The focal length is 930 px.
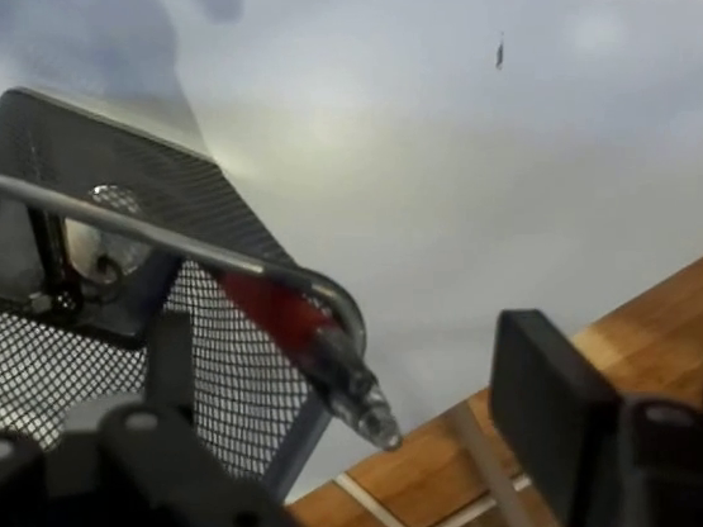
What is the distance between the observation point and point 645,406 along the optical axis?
0.136 m

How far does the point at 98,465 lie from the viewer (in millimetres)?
117

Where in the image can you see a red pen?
(272, 313)

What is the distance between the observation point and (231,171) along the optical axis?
28.6cm

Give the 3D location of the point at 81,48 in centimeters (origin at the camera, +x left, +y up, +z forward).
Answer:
(7.7, 6.2, 25.8)

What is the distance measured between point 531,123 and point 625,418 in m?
0.186

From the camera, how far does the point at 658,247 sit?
13.32 inches

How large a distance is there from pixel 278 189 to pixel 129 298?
2.30 inches

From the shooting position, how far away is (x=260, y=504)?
0.097m

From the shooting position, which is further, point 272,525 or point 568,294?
point 568,294

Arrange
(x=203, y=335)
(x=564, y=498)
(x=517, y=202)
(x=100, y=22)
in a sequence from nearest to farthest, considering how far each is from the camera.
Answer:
1. (x=564, y=498)
2. (x=100, y=22)
3. (x=203, y=335)
4. (x=517, y=202)

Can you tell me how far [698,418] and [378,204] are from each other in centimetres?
17.8

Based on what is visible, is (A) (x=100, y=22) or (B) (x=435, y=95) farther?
(B) (x=435, y=95)

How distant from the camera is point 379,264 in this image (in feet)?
1.031

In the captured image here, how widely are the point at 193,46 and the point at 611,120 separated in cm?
13.6

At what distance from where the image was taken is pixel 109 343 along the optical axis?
0.959ft

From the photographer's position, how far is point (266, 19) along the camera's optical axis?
26.9 centimetres

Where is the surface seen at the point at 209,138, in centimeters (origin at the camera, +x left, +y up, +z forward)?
(4.3, 3.8, 28.0)
